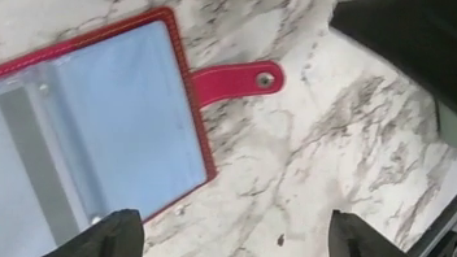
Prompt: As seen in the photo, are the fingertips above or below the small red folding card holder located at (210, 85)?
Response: In the photo, the fingertips are below the small red folding card holder located at (210, 85).

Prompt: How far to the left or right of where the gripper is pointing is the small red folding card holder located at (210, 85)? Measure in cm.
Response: Best guess: 2.0 cm to the left.

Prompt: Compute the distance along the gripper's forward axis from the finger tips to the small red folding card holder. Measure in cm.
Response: The small red folding card holder: 14.2 cm.

